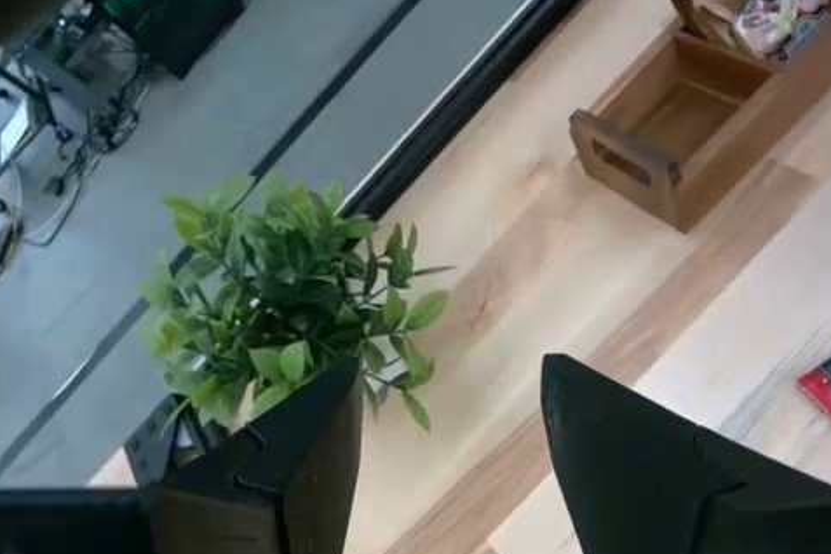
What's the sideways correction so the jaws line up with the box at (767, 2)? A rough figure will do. 18 cm to the right
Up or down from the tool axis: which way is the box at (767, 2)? up
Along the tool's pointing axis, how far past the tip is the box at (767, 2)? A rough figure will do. around 23 cm
